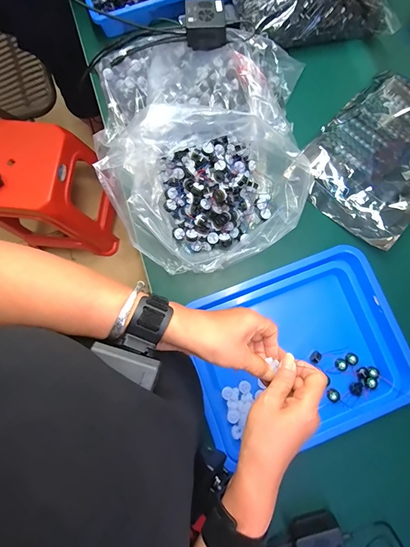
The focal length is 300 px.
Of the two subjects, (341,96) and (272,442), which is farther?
(341,96)

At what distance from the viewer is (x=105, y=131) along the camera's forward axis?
633 millimetres

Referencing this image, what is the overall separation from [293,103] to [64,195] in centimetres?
74.6

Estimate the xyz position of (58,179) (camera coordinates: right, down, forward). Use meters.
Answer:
(-0.449, -0.293, 0.935)

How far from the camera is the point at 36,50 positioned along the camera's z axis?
2.674 feet

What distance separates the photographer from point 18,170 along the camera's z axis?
37.16 inches

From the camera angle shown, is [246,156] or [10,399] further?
[246,156]

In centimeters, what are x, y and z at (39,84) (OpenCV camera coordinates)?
(-60.8, -70.1, 109.1)

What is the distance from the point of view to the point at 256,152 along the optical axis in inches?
21.77

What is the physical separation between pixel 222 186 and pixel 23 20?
2.241ft

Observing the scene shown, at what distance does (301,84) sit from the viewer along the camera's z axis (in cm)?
72.1

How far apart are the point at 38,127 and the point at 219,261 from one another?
79.6cm

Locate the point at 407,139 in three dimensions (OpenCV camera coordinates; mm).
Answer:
(415, -275, 562)

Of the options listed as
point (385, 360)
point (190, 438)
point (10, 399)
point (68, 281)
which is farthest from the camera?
point (385, 360)

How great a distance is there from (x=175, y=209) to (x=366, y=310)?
41.0 cm

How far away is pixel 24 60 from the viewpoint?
108.9cm

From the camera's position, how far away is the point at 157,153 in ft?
1.552

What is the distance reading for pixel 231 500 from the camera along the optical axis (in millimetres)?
314

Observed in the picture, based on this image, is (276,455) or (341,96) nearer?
(276,455)

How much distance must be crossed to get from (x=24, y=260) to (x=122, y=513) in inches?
8.22

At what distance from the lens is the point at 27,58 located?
108.6 centimetres

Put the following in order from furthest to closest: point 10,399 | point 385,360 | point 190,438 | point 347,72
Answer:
point 347,72 > point 385,360 > point 190,438 > point 10,399

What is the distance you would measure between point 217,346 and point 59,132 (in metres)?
0.919
